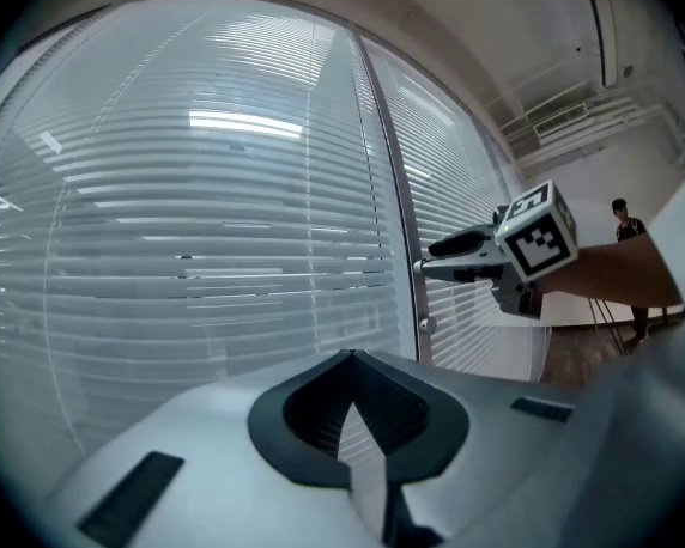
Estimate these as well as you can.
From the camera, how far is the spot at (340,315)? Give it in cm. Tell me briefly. The camera sees the spot at (340,315) at a depth of 23 cm.
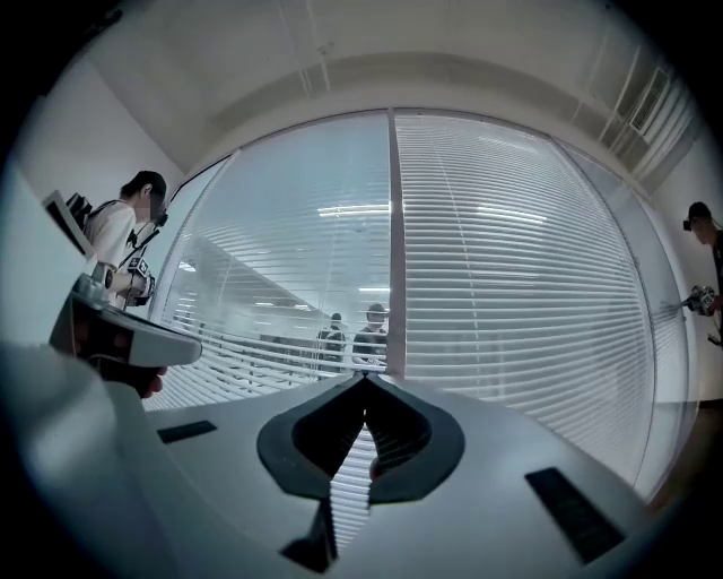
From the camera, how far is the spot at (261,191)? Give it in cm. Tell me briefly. The camera sees the spot at (261,191) at a depth of 56 cm.
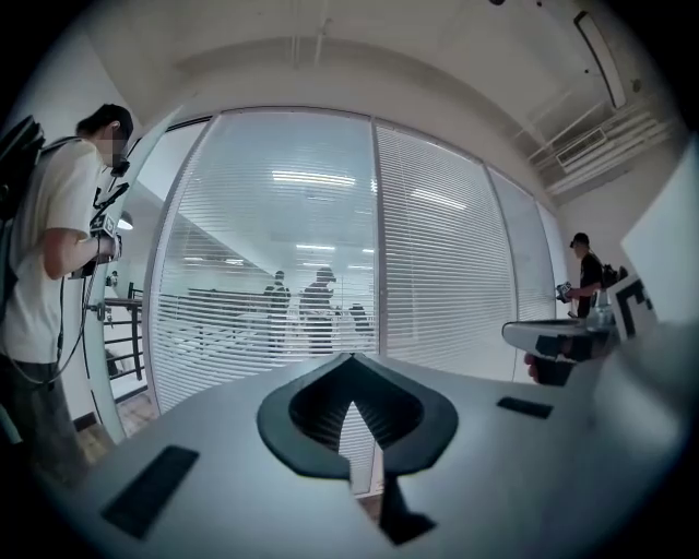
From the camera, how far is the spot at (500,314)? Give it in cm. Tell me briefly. The camera sees the spot at (500,314) at a depth of 78 cm.
